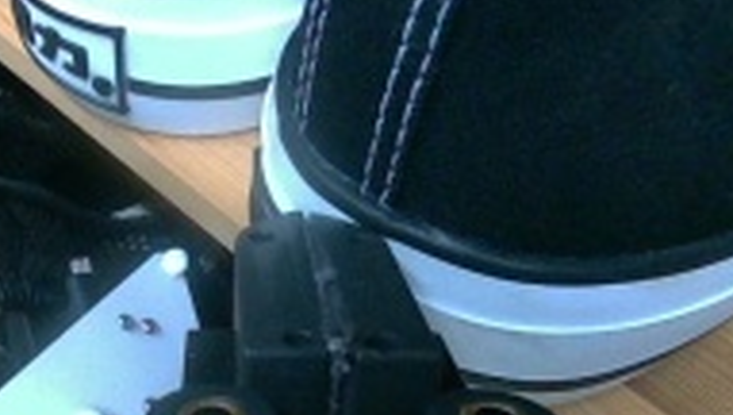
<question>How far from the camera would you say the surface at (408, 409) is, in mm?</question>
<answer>81 millimeters</answer>
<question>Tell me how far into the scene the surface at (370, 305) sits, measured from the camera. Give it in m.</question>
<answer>0.086 meters</answer>
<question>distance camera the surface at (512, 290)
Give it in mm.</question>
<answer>107 millimeters</answer>
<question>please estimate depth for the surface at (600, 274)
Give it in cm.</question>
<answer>11.5 centimeters</answer>
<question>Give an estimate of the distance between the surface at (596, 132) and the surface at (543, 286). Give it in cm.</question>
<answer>2.3 centimeters</answer>
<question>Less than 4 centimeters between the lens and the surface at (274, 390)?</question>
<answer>No</answer>
